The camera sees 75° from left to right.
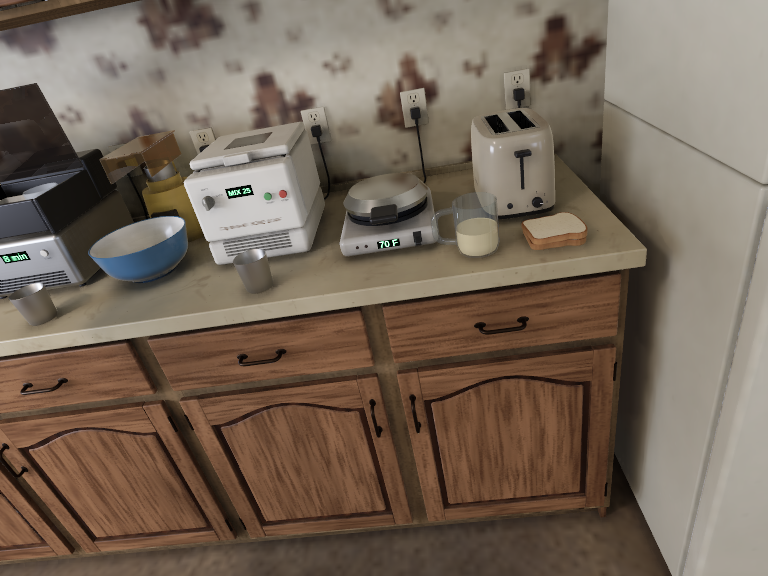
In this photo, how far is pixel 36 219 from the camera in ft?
3.808

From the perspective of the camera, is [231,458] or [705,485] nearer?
[705,485]

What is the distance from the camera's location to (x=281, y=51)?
1.358m

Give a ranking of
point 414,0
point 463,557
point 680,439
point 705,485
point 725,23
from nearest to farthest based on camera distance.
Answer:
point 725,23 → point 705,485 → point 680,439 → point 414,0 → point 463,557

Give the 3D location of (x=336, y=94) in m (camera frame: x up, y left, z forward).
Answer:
(0.549, 0.135, 1.412)

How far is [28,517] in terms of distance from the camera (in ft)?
4.731

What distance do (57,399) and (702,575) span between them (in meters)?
1.540

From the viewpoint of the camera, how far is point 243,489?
4.467 feet

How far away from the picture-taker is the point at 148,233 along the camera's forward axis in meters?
1.320

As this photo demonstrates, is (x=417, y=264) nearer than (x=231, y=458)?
Yes

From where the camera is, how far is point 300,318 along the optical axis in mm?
1063

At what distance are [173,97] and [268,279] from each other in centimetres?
73.0

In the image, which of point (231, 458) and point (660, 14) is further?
point (231, 458)

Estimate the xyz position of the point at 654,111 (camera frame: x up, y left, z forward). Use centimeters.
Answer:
(35.3, -54.2, 99.7)

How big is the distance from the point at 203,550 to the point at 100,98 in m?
1.413

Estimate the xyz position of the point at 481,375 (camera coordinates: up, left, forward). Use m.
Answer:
(-0.199, -0.222, 1.132)

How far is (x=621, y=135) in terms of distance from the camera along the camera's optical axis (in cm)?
117.5

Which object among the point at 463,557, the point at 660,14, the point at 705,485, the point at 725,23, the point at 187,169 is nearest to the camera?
the point at 725,23

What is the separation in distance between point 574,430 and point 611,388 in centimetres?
15.1

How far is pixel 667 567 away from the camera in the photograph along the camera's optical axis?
4.288ft

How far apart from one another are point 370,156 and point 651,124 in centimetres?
76.1

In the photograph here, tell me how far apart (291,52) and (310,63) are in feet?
0.187

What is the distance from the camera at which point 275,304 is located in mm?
1025
